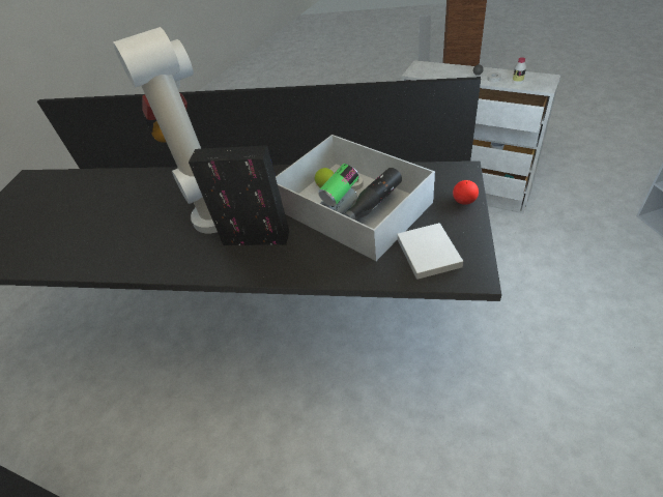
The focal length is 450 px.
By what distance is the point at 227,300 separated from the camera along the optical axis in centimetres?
239.5

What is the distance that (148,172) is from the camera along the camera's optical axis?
5.616ft

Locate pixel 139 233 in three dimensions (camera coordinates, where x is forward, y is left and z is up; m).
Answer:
(1.466, 0.631, 0.049)

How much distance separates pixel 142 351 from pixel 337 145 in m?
1.476

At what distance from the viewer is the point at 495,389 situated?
188.4 centimetres

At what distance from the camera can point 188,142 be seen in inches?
48.45

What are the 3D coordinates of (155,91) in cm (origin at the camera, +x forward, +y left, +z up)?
(111.9, 44.0, 39.3)

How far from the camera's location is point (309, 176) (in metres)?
1.512

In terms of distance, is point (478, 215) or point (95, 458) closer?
point (478, 215)

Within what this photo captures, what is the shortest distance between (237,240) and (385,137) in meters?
0.813

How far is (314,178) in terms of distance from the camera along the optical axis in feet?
5.048

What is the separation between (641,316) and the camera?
2.041 metres

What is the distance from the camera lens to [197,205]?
1.382 metres

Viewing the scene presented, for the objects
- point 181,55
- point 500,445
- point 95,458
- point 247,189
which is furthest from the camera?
point 95,458

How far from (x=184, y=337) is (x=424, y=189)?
1.524 metres

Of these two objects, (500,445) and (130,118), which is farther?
(130,118)

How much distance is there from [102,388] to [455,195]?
6.043 feet
